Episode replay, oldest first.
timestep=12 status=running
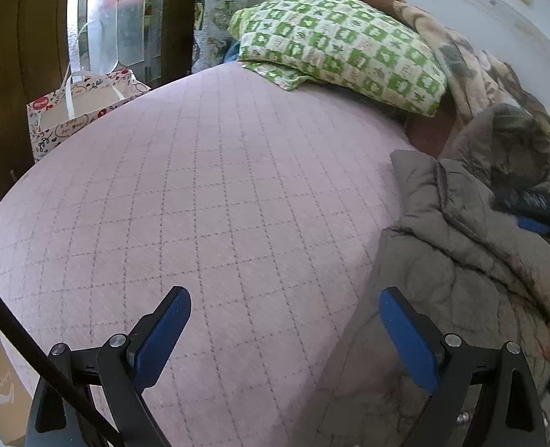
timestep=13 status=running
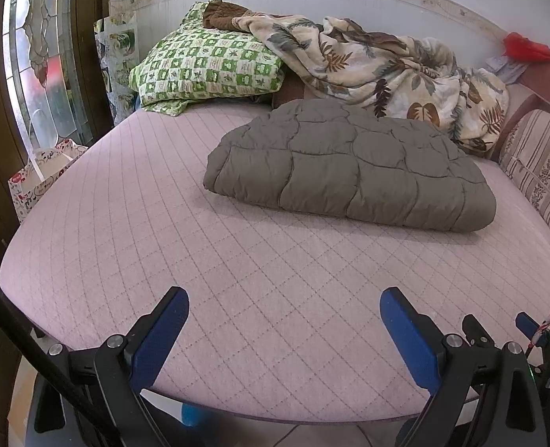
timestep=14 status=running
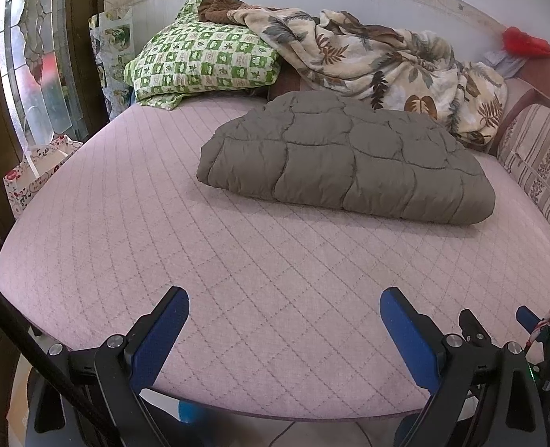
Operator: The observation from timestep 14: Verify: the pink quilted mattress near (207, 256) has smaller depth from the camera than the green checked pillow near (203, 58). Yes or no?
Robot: Yes
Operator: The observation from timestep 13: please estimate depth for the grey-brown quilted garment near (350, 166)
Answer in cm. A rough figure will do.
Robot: ~33cm
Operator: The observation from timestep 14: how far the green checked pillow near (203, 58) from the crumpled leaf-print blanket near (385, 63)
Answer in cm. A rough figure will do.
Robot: ~54cm
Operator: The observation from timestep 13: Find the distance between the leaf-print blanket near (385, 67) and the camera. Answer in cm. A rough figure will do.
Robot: ~59cm
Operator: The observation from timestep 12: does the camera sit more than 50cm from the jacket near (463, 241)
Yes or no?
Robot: No
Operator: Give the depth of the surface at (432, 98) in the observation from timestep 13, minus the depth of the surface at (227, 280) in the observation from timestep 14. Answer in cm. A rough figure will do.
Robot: 30cm
